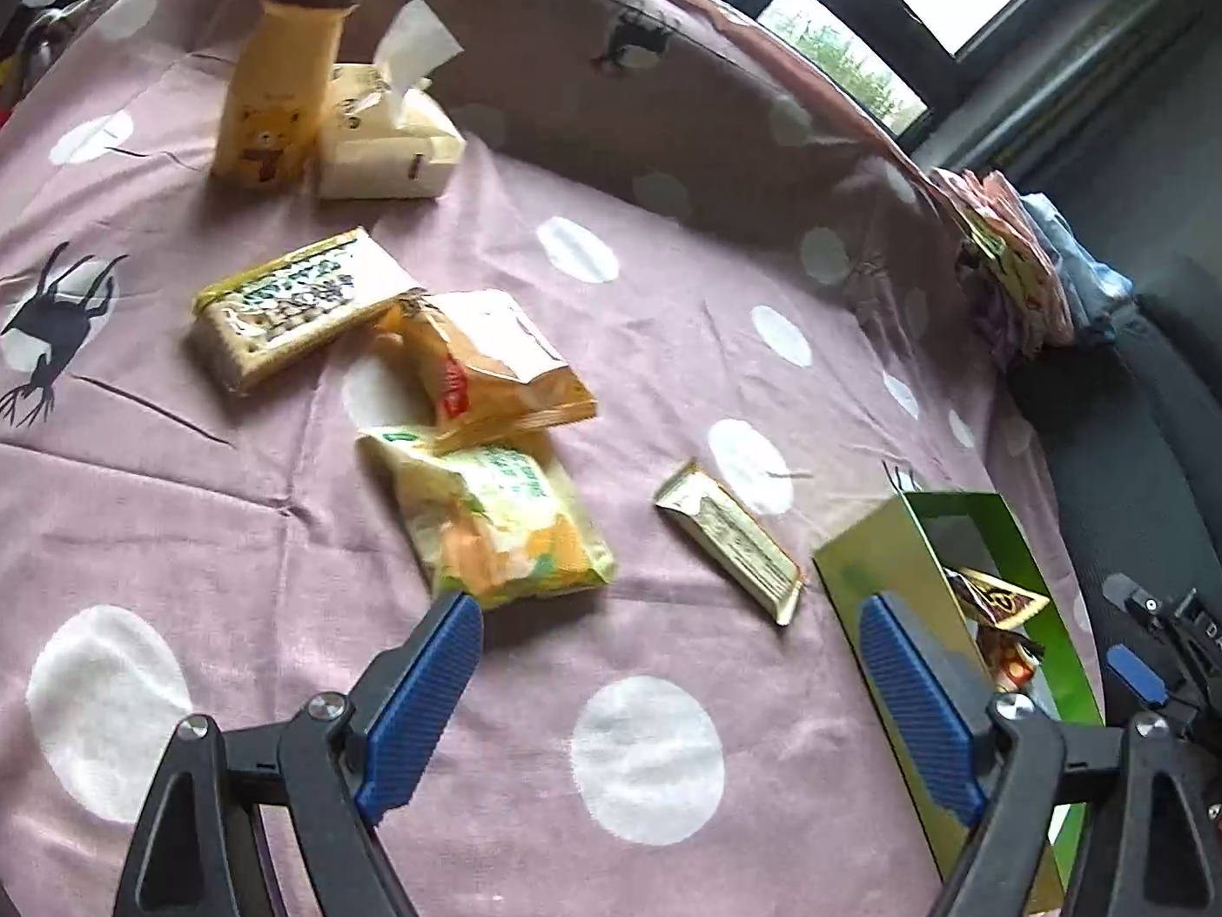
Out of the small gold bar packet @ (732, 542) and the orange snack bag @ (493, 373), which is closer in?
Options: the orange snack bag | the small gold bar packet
the orange snack bag
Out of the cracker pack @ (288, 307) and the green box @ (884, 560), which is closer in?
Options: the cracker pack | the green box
the cracker pack
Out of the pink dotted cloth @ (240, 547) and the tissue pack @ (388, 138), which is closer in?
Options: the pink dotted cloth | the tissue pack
the pink dotted cloth
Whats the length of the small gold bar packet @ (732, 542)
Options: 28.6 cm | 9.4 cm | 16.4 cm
9.4 cm
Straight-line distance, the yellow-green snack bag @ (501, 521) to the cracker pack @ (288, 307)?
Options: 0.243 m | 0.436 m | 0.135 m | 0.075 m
0.135 m
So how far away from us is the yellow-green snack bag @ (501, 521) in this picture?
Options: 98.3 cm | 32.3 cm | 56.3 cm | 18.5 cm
18.5 cm
